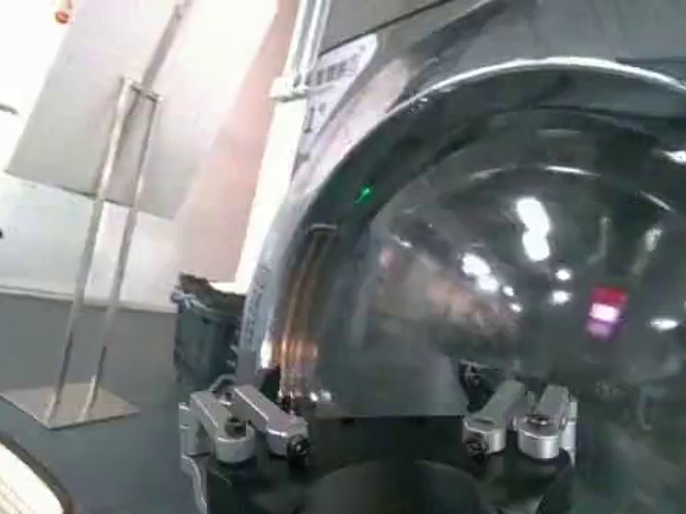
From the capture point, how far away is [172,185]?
1.63 metres

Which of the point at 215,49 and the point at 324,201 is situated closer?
the point at 324,201

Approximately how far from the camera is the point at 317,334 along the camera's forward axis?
1.622ft

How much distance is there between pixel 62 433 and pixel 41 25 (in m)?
2.67

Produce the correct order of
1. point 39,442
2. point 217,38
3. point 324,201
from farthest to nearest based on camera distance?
1. point 217,38
2. point 39,442
3. point 324,201

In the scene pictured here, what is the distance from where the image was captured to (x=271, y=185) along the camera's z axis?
91.28 inches

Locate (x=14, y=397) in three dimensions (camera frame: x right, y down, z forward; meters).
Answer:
(-0.998, 0.426, 1.404)

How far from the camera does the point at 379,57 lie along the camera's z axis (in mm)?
482

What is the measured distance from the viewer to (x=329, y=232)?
0.47m

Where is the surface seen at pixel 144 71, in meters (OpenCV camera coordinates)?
(-0.618, -0.576, 1.456)

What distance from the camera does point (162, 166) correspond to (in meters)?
1.58

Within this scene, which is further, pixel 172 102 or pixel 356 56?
pixel 172 102

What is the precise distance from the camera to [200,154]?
168.5 centimetres

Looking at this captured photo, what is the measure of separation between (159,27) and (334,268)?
134.4cm

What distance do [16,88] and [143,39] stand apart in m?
1.93

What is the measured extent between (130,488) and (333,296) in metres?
0.90

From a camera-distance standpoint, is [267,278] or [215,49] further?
[215,49]

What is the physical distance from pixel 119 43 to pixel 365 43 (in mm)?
1177

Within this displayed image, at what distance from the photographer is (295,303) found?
49.1 centimetres

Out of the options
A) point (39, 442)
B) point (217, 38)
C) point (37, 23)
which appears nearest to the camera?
point (39, 442)

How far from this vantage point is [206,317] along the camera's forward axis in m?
1.59

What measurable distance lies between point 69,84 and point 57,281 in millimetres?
2187

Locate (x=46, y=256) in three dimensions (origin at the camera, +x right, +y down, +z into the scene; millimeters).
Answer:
(-1911, -4, 3002)
